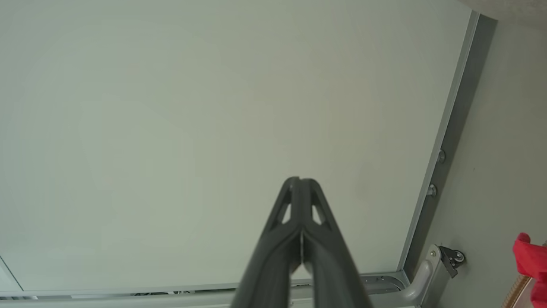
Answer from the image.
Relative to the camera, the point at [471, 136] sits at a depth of 0.669 metres.
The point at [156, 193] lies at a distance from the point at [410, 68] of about 0.651 metres.
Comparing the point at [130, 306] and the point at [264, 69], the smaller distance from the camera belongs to the point at [264, 69].
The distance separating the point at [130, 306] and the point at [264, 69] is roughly 0.726 metres.
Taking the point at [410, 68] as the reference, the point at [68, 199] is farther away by 0.108 metres.
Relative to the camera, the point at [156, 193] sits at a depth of 0.723 metres.
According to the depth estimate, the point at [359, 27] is 0.571 metres from the camera.
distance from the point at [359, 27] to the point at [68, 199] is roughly 0.769 metres
